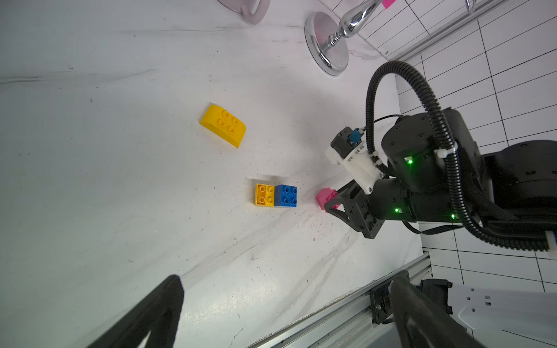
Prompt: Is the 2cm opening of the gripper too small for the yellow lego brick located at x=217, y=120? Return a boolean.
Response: true

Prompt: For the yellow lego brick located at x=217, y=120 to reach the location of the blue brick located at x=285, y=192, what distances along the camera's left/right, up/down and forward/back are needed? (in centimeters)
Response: right: 9.6cm, down: 9.9cm, forward: 2.9cm

